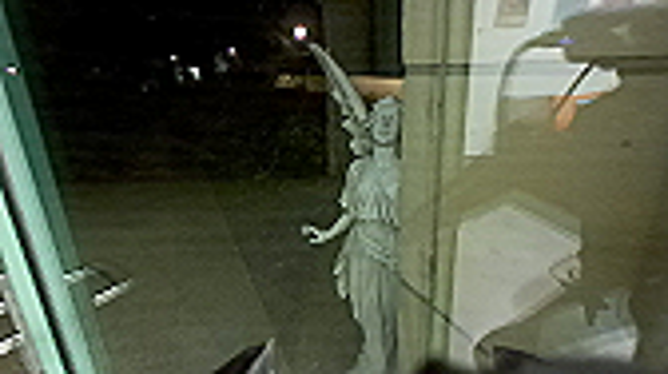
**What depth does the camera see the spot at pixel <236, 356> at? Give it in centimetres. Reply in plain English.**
The depth is 11.1 cm.

